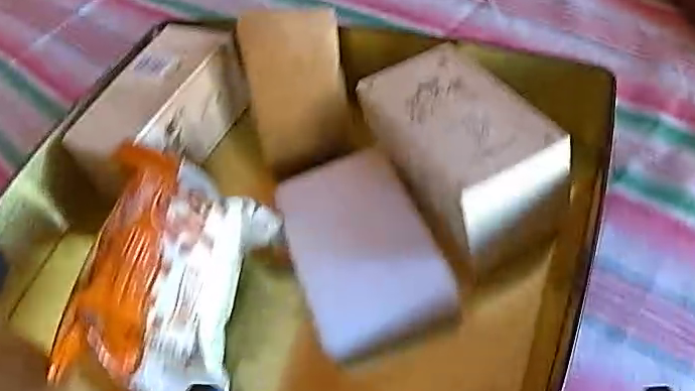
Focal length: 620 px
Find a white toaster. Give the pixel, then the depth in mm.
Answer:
I can't see the white toaster here.
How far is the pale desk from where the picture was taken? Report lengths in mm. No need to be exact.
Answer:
The camera can't see the pale desk from here.
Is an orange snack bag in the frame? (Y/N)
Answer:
Y
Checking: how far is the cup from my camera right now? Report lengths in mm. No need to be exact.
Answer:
This photo doesn't show any cup.
